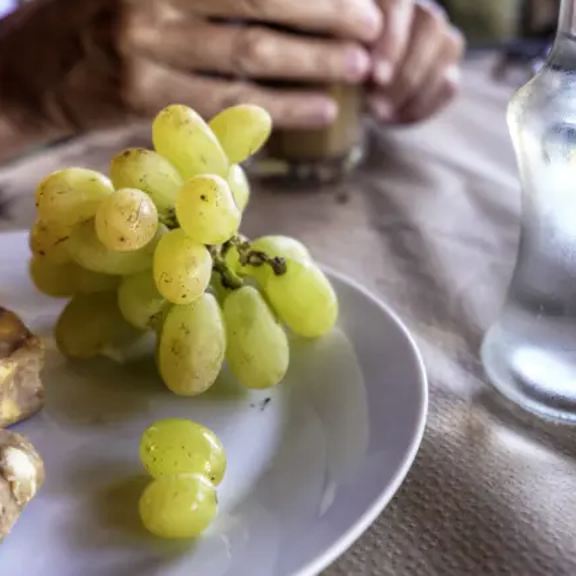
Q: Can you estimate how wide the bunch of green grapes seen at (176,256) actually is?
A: 91 millimetres
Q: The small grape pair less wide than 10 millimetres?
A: No
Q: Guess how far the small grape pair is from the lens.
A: 307 millimetres
